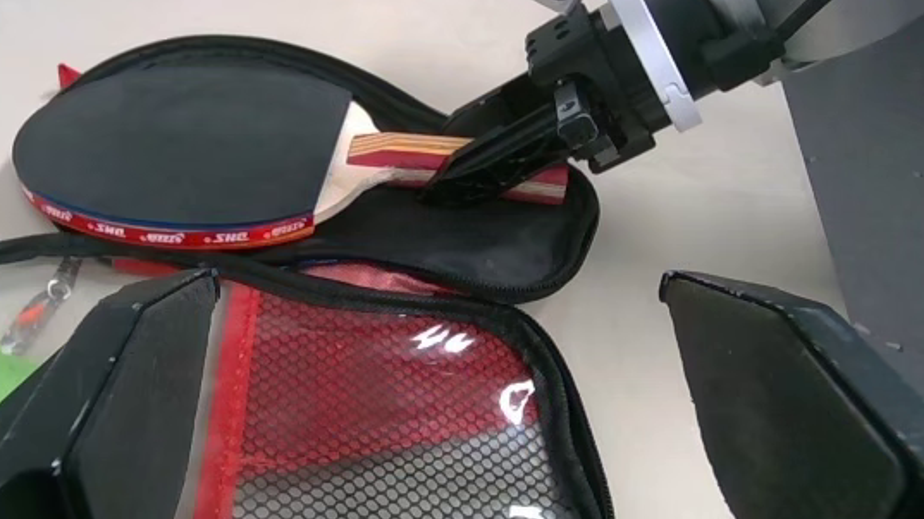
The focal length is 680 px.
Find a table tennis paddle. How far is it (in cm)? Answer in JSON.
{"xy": [224, 155], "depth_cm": 32.3}
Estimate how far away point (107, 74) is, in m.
0.388
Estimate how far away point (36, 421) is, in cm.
6.2
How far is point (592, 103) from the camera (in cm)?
25.2
